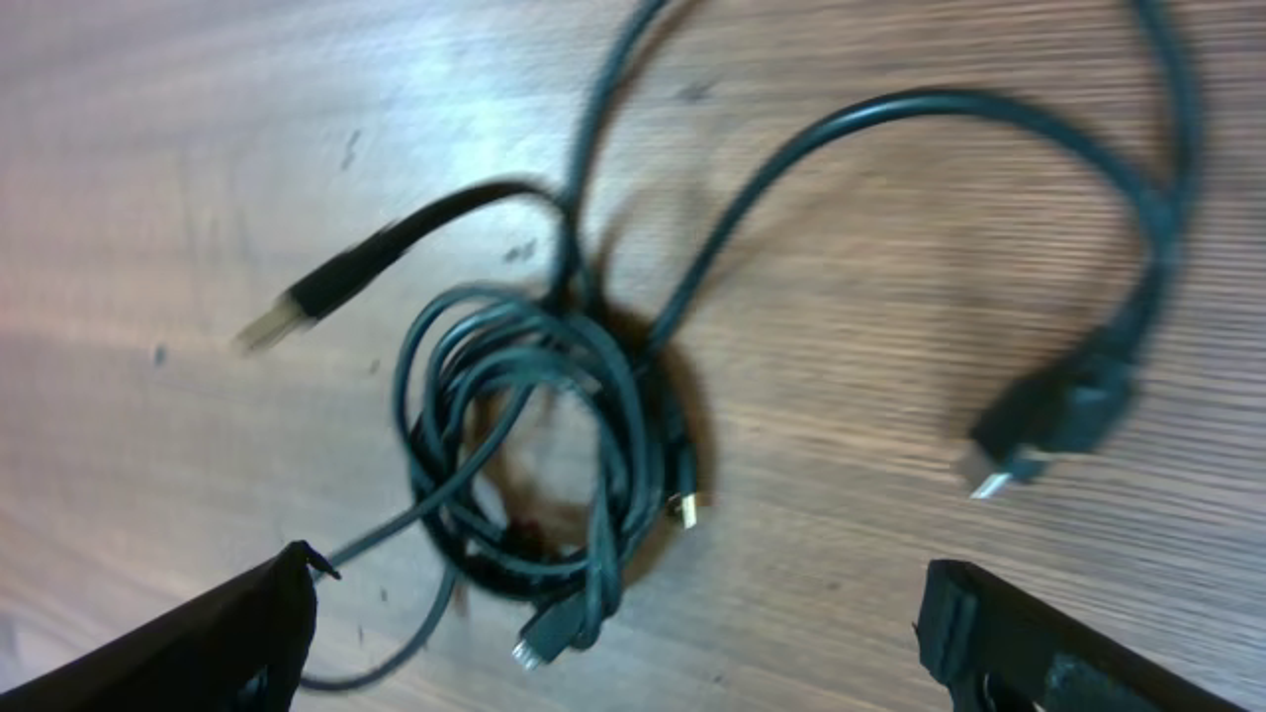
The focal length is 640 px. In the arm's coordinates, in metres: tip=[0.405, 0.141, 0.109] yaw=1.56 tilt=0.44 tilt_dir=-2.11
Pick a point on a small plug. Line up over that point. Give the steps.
Small plug: pixel (1053, 416)
Spot straight below the gripper: (771, 392)
Offset right in the picture ~ 0.069 m
Offset up in the picture ~ 0.010 m (as if seen from straight overhead; perspective puts the point's pixel below the landing spot)
Picture right, in the arm's axes = (cos(yaw), sin(yaw)) = (cos(1.56), sin(1.56)) = (0.011, 1.000)
Picture up, in the arm's axes = (-sin(yaw), cos(yaw)) = (-1.000, 0.011)
Move = offset right * picture right + offset up * picture up = 0.069 * (0.011, 1.000) + 0.010 * (-1.000, 0.011) = (-0.009, 0.069) m
Target = tip + move = (0.405, 0.141) + (-0.009, 0.069) = (0.396, 0.210) m
Length of the move = sqrt((-0.009)**2 + 0.069**2) = 0.070 m
Lined up before moving (within 0.02 m)? 0.070 >= 0.02, so no
